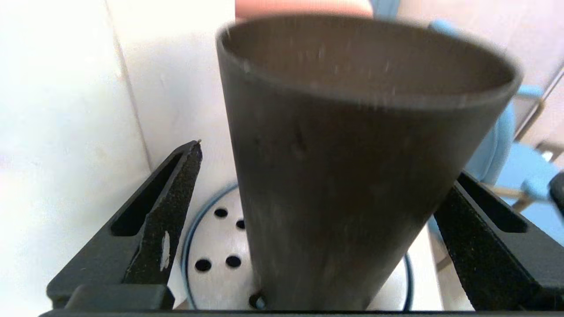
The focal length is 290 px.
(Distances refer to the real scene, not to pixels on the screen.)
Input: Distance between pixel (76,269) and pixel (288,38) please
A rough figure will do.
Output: 10 centimeters
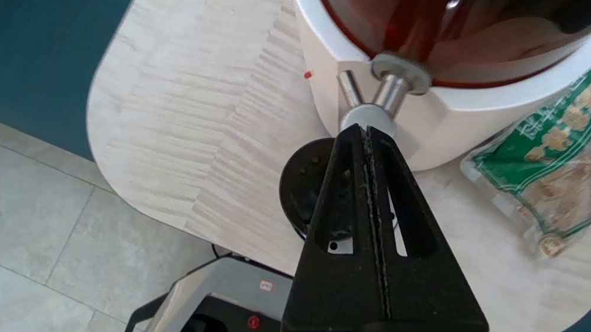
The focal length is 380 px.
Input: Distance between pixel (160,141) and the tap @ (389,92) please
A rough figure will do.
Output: 34 centimeters
